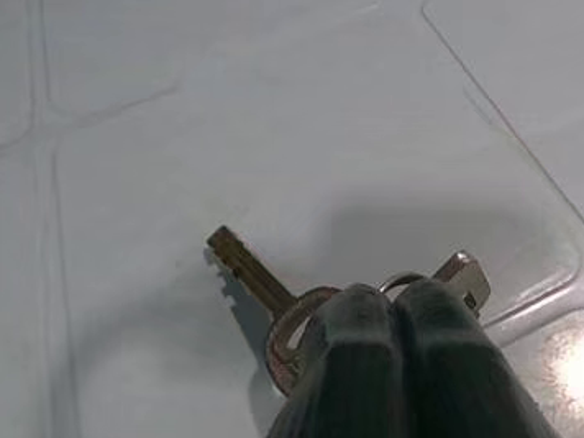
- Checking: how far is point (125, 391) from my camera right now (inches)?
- 5.1in
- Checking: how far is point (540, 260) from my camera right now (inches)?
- 5.2in
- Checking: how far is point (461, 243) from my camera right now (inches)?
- 5.5in
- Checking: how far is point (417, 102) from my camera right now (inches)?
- 6.7in
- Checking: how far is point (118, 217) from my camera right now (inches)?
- 6.4in
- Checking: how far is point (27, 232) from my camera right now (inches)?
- 6.5in
